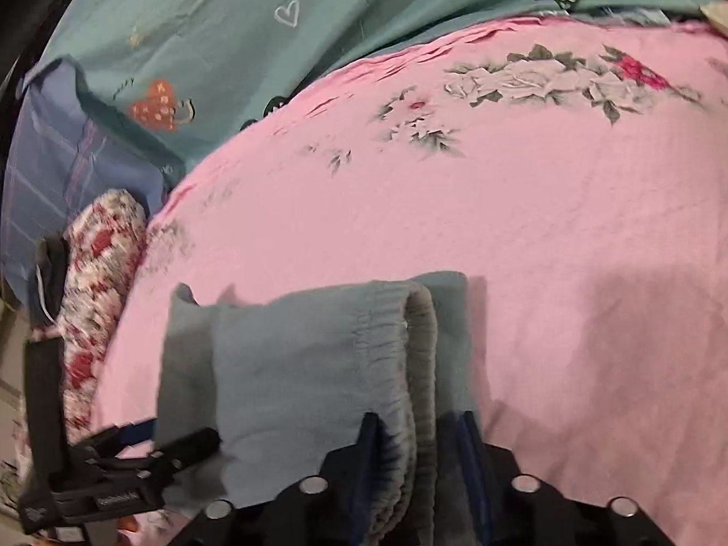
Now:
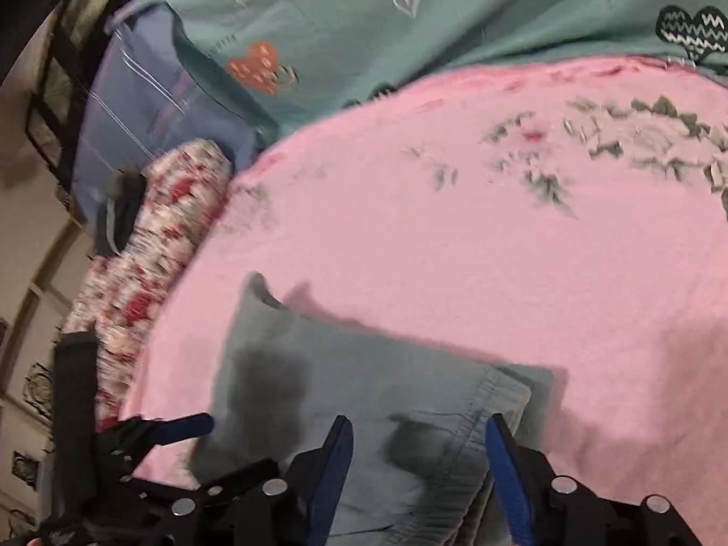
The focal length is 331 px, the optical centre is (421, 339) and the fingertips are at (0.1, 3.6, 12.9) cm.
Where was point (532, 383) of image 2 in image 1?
[447, 289]
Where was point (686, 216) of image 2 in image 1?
[570, 130]
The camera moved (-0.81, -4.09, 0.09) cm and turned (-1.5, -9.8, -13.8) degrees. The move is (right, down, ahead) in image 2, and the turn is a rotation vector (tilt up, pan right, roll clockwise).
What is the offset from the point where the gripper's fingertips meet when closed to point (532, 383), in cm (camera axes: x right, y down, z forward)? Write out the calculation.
Same point in image 1: (447, 289)
Lens distortion: small
Without the rotation = (447, 289) rotated by (1.5, 9.8, 13.8) degrees = (518, 293)
Parallax in y = 293 - 383 = -90 px
Pixels from centre = 293 - 339 = -46 px
Depth = (focal length · move down - pixels from centre · move ahead) / parallax = (331 · (-4.09) - (-46) · 0.09) / (-90) = (-1353.79 - (-4.14)) / (-90) = -1349.65 / (-90) = 15.0 cm
Right of the camera ≈ 5.2 cm
Down from the camera ≈ 2.1 cm
Offset = (right, down, depth) - fingertips = (5.2, 2.1, 15.0) - (0.1, 3.6, 12.9) = (5.1, -1.5, 2.1) cm
Would closing now pinch that exact spot? no
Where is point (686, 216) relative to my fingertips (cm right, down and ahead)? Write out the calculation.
Same point in image 1: (570, 130)
Lens distortion: too large to triangulate
Depth by eye ≈ 16.3 cm
Right of the camera ≈ 18.5 cm
Down from the camera ≈ -8.6 cm
Offset = (right, down, depth) - fingertips = (18.5, -8.6, 16.3) - (0.1, 3.6, 12.9) = (18.4, -12.2, 3.4) cm
Would closing now pinch that exact spot? no
